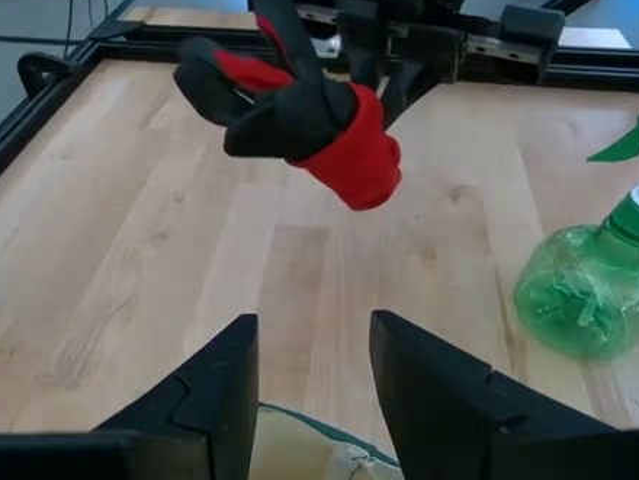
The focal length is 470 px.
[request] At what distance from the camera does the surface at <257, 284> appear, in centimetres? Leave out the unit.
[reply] 37.8
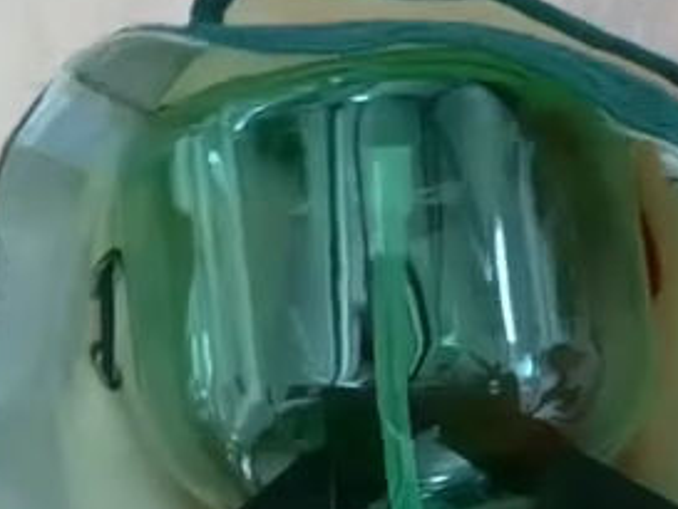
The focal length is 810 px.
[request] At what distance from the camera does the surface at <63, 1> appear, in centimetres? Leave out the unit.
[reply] 24.1
